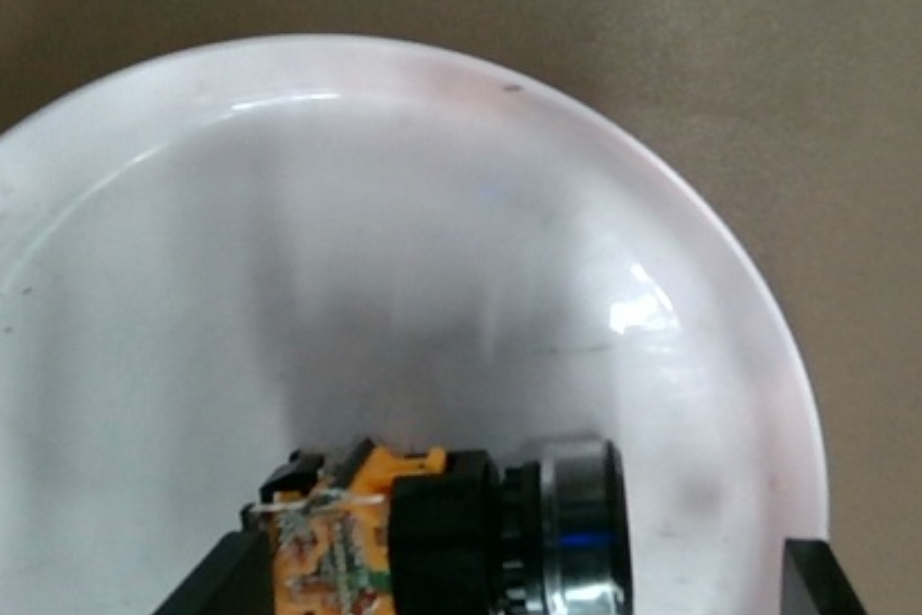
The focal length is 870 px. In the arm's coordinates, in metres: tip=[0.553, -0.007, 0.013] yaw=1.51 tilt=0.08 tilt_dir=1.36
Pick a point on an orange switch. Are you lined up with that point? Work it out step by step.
Orange switch: pixel (443, 564)
Going straight down, the gripper lands at: (536, 560)
Gap right in the picture ≈ -0.016 m
Gap up in the picture ≈ 0.005 m
Picture right, in the arm's axes = (cos(yaw), sin(yaw)) = (cos(1.51), sin(1.51)) = (0.061, 0.998)
Picture up, in the arm's axes = (-sin(yaw), cos(yaw)) = (-0.998, 0.061)
Move = gap right * picture right + gap up * picture up = -0.016 * (0.061, 0.998) + 0.005 * (-0.998, 0.061) = (-0.006, -0.016) m
New position = tip + move = (0.553, -0.007) + (-0.006, -0.016) = (0.547, -0.023) m
Distance to move = sqrt((-0.006)^2 + (-0.016)^2) = 0.017 m
Lined up (within 0.02 m)? 0.017 < 0.02, so yes
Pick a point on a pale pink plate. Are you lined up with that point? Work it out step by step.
Pale pink plate: pixel (321, 243)
Going straight down, the gripper lands at: (536, 560)
Gap right in the picture ≈ -0.040 m
Gap up in the picture ≈ 0.060 m
Picture right, in the arm's axes = (cos(yaw), sin(yaw)) = (cos(1.51), sin(1.51)) = (0.061, 0.998)
Picture up, in the arm's axes = (-sin(yaw), cos(yaw)) = (-0.998, 0.061)
Move = gap right * picture right + gap up * picture up = -0.040 * (0.061, 0.998) + 0.060 * (-0.998, 0.061) = (-0.062, -0.036) m
New position = tip + move = (0.553, -0.007) + (-0.062, -0.036) = (0.491, -0.043) m
Distance to move = sqrt((-0.062)^2 + (-0.036)^2) = 0.072 m
Lined up (within 0.02 m)? 0.072 >= 0.02, so no
